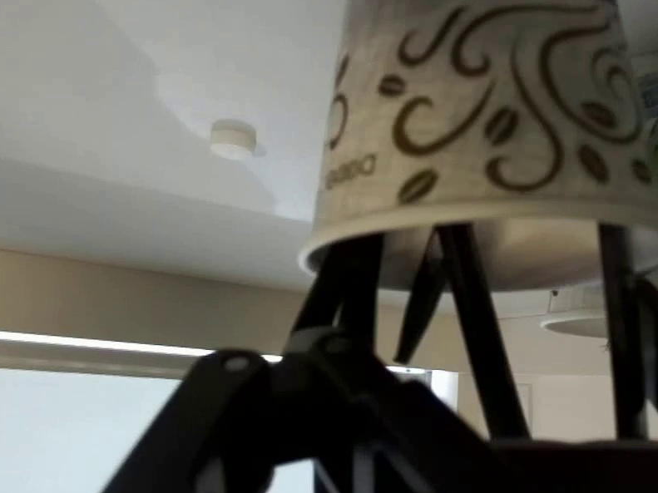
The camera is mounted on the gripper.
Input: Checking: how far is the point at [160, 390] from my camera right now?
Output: The point at [160, 390] is at a depth of 995 mm.
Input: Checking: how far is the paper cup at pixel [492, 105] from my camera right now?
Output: The paper cup at pixel [492, 105] is at a depth of 114 mm.
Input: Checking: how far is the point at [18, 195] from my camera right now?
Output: The point at [18, 195] is at a depth of 586 mm.
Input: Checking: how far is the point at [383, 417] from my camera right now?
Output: The point at [383, 417] is at a depth of 91 mm.
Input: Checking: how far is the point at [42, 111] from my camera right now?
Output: The point at [42, 111] is at a depth of 387 mm.
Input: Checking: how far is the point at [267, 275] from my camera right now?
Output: The point at [267, 275] is at a depth of 893 mm.
